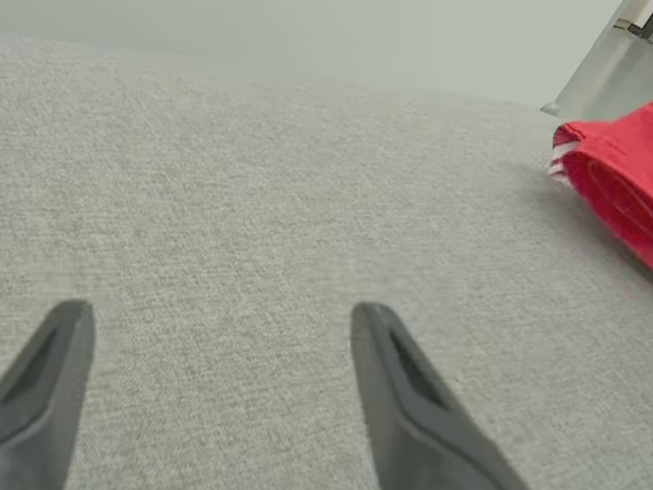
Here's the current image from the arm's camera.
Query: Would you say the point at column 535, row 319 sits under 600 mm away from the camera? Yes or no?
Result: yes
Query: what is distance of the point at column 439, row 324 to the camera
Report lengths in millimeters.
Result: 235
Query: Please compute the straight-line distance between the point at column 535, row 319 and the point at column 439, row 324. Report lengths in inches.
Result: 2.0
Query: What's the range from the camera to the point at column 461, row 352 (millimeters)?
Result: 227
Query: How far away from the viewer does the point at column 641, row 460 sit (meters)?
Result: 0.230
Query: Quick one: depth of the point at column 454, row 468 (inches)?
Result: 3.0
